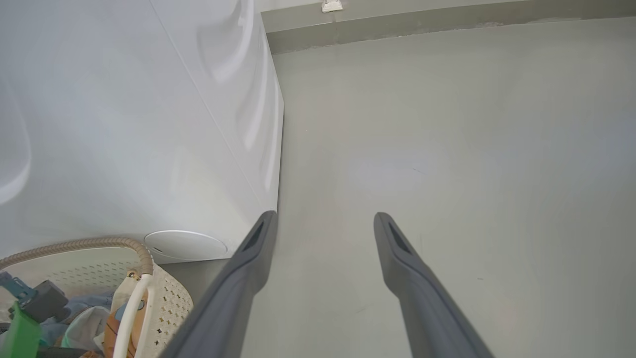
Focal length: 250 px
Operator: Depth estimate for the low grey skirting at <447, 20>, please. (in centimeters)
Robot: 76.7 cm.
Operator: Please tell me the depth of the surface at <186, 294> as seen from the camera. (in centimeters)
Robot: 34.4 cm.
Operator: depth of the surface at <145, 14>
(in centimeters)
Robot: 14.8 cm.
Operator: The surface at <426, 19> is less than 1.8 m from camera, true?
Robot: Yes.
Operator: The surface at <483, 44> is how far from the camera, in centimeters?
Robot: 71.0 cm.
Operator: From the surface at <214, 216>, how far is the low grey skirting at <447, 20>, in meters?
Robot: 0.911 m.
